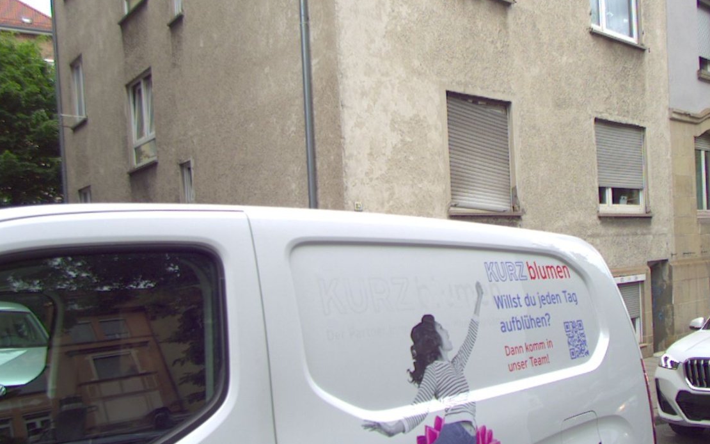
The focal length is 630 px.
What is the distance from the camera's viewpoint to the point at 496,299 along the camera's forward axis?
2.34 metres

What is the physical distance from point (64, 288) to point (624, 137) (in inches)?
489

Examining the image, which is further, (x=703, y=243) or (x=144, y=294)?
(x=703, y=243)

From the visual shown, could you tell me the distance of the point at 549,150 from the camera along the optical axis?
1047cm

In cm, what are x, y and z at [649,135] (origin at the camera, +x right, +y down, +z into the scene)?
(582, -162, 1264)

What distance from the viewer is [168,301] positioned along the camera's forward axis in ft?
5.82

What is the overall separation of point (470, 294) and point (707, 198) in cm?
1481

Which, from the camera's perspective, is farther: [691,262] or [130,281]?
[691,262]

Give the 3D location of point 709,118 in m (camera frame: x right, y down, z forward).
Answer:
(7.94, -2.21, 14.34)

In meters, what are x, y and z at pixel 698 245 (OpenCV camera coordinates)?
(7.48, 0.51, 13.70)

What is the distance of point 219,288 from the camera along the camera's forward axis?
5.55ft

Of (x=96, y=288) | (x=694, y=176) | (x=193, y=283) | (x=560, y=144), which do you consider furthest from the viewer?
(x=694, y=176)

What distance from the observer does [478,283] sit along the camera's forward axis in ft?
7.06

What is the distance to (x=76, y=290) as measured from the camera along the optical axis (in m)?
1.40

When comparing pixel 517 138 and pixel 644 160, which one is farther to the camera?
pixel 644 160

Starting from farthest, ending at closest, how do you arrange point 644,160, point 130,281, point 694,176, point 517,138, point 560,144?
point 694,176, point 644,160, point 560,144, point 517,138, point 130,281

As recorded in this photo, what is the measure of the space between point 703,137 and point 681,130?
1749 mm

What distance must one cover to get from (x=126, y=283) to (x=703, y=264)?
571 inches

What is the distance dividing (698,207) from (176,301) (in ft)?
46.9

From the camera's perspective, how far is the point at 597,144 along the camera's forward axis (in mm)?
11392

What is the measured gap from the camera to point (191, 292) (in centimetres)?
162

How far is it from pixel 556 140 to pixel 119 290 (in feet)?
32.9

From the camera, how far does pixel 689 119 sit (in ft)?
44.7
